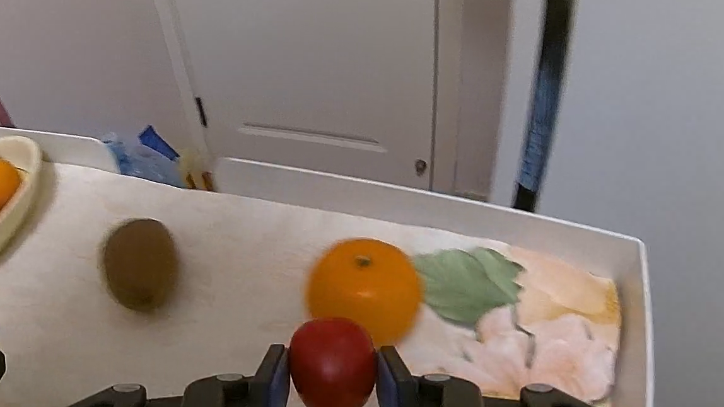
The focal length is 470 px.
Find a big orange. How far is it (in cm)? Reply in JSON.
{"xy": [366, 283], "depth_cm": 21.4}
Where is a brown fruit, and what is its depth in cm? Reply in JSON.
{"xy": [139, 252], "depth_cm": 25.5}
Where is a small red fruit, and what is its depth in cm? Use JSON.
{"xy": [331, 357], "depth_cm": 13.2}
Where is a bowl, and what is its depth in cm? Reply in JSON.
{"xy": [23, 152], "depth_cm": 37.6}
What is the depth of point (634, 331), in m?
0.194
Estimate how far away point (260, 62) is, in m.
1.267
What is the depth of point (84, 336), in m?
0.253
